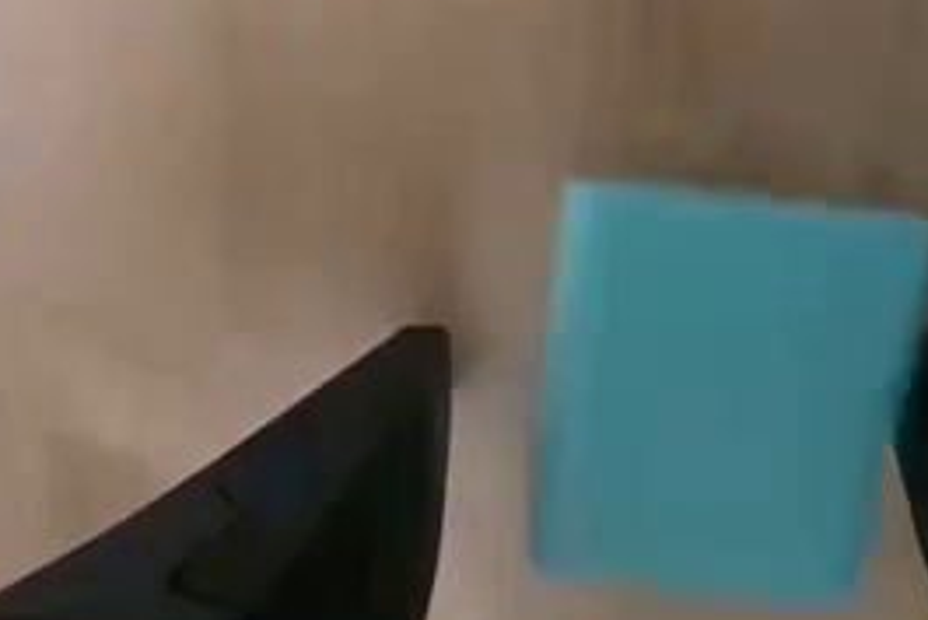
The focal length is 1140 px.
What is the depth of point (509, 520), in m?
0.120
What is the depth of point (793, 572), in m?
0.106
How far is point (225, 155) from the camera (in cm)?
10.4
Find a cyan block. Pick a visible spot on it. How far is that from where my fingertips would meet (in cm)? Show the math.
Where the fingertips would meet: pixel (660, 390), depth ≈ 11.0 cm
Cyan block: pixel (737, 299), depth ≈ 9.6 cm
Forward = object depth - fingertip depth = 9.6 - 11.0 = -1.4 cm
Right of the fingertips ≈ 0.5 cm
Down from the fingertips ≈ -1.0 cm
Total distance = sqrt(forward^2 + right^2 + down^2) = sqrt((-1.4)^2 + 0.5^2 + (-1.0)^2) = 1.8 cm
